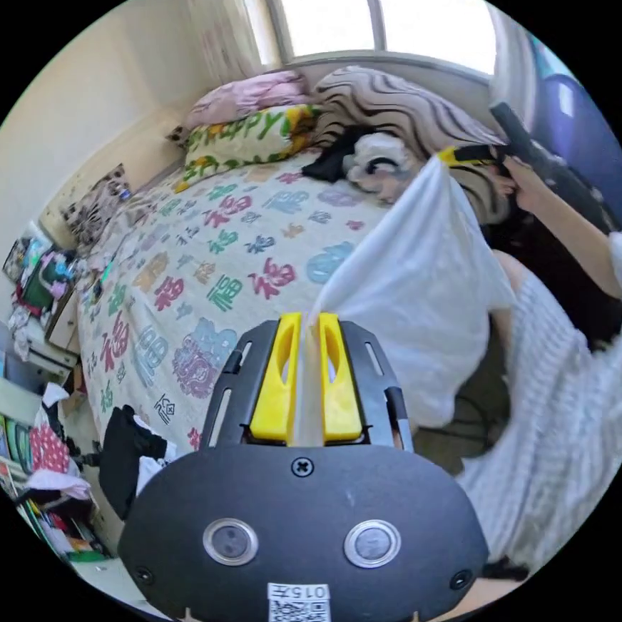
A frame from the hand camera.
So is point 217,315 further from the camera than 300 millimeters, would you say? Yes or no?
yes

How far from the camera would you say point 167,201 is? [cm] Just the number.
90.1

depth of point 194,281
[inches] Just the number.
21.7

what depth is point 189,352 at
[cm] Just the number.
44.2

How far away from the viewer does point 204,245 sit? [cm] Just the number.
61.5

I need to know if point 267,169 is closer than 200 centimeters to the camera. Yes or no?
yes

